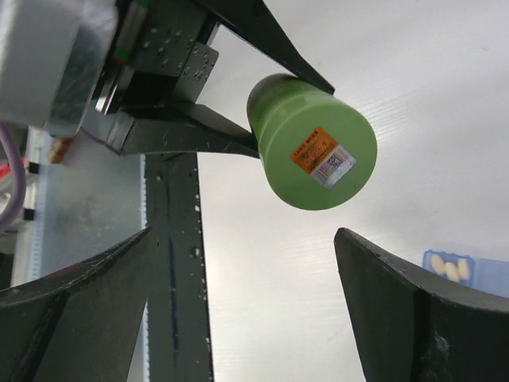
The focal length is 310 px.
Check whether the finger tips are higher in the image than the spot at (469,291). yes
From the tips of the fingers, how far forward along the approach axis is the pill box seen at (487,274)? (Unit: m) approximately 0.033 m
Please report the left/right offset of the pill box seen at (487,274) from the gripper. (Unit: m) right 0.199 m
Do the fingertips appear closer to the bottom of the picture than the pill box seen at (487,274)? no
